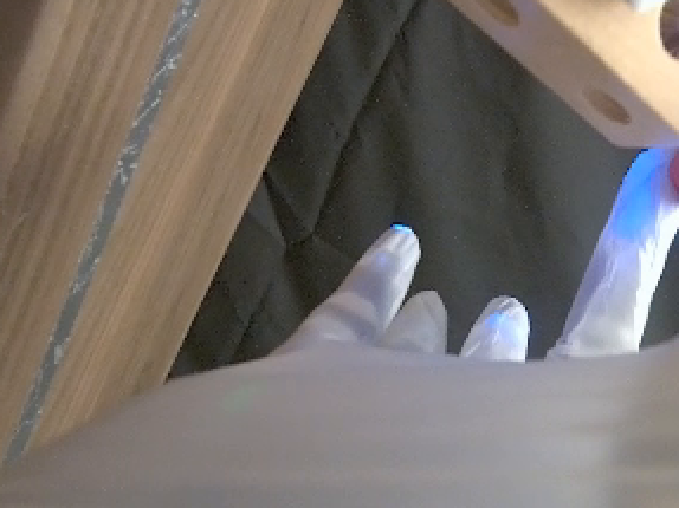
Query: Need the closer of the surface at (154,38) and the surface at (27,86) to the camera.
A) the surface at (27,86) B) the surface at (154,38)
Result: A)
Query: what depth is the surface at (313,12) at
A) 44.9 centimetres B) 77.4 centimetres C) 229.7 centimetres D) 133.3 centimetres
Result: A)
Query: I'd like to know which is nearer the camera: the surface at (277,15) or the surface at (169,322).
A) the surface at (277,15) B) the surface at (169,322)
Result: A)
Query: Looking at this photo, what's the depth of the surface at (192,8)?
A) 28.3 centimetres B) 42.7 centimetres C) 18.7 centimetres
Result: A)
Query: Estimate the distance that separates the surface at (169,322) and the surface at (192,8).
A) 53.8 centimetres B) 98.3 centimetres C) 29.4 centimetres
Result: C)
